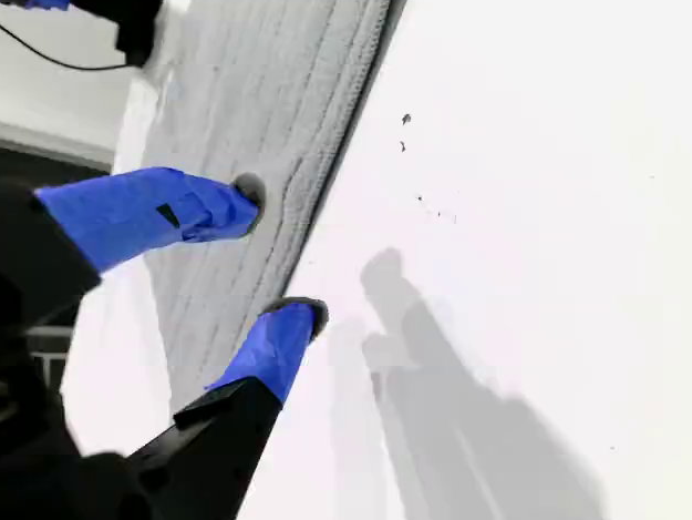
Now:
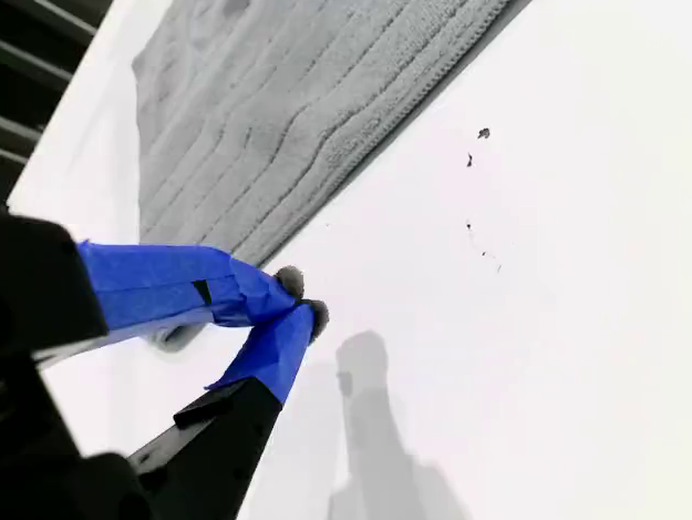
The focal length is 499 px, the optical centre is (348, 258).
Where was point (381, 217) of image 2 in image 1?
[349, 230]
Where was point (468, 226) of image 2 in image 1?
[420, 198]
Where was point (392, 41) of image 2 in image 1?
[314, 90]
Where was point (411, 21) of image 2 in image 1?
[323, 67]
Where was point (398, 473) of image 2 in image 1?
[434, 452]
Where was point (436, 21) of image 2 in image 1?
[341, 56]
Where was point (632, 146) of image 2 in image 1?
[518, 62]
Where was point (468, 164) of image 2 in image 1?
[403, 149]
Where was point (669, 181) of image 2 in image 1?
[556, 71]
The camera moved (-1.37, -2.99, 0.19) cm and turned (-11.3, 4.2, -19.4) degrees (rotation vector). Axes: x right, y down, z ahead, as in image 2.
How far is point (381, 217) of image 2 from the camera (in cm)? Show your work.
Same point in image 1: (349, 230)
Lens distortion: small
With the camera's turn undone = (349, 230) rotated by (11.3, -4.2, 19.4) degrees = (339, 126)
Disparity in y = 126 − 217 = -91 px
Pixels from centre = 126 − 258 = -132 px
Depth = (focal length × move down − pixels from centre × move ahead) / disparity = (499 × (-2.99) − (-132) × 0.19) / (-91) = (-1492.01 − (-25.08)) / (-91) = -1466.93 / (-91) = 16.1 cm
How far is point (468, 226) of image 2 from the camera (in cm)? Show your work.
Same point in image 1: (420, 198)
Lens distortion: small
With the camera's turn undone = (420, 198) rotated by (11.3, -4.2, 19.4) degrees = (419, 120)
Disparity in y = 120 − 226 = -106 px
Pixels from centre = 120 − 258 = -138 px
Depth = (focal length × move down − pixels from centre × move ahead) / disparity = (499 × (-2.99) − (-138) × 0.19) / (-106) = (-1492.01 − (-26.22)) / (-106) = -1465.79 / (-106) = 13.8 cm
